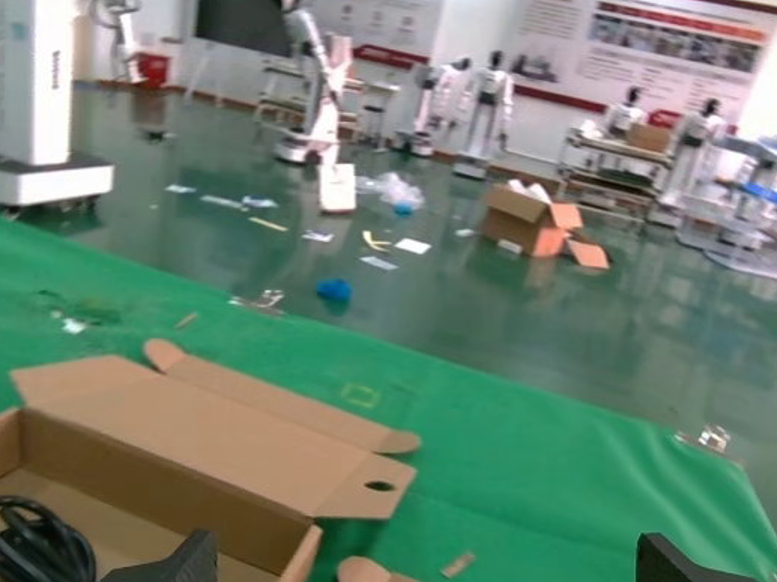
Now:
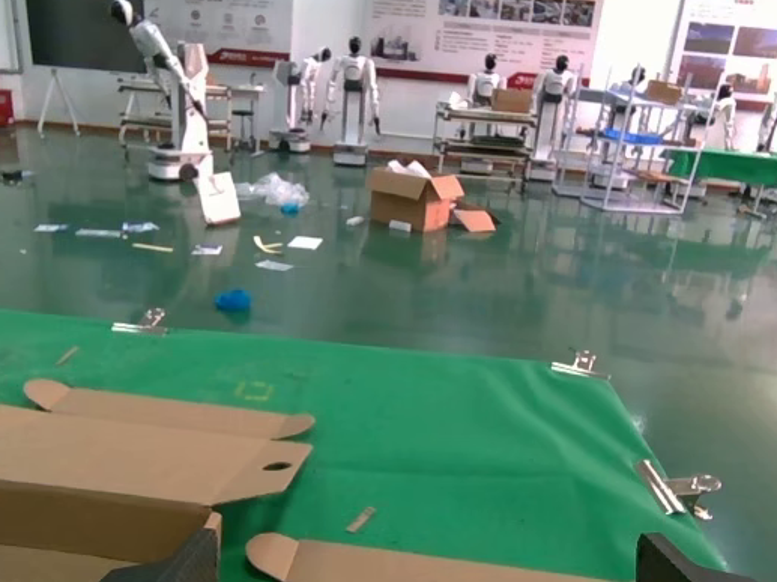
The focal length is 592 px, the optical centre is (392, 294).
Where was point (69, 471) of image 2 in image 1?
[178, 444]
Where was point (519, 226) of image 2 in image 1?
[631, 268]
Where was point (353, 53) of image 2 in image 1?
[493, 66]
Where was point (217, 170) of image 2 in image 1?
[340, 160]
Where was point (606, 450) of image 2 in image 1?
[736, 549]
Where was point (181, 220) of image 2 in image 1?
[297, 202]
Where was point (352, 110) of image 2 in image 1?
[481, 122]
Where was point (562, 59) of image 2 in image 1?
[712, 102]
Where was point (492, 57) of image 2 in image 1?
[635, 90]
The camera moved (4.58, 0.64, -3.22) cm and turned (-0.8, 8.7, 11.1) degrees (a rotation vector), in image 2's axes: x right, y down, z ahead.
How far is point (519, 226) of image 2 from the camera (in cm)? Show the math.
In image 1: (631, 268)
Lens distortion: small
Corrected for the turn = (631, 268) rotated by (0.8, -8.7, -11.1) degrees = (523, 226)
Shift in x = 523 - 519 = 4 px, too small to triangulate
Estimated depth ≈ 488.2 cm
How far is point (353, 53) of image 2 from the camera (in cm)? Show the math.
In image 1: (493, 66)
Lens distortion: small
Corrected for the turn = (493, 66) rotated by (0.8, -8.7, -11.1) degrees = (357, 52)
Shift in x = 357 - 353 = 4 px, too small to triangulate
Estimated depth ≈ 662.3 cm
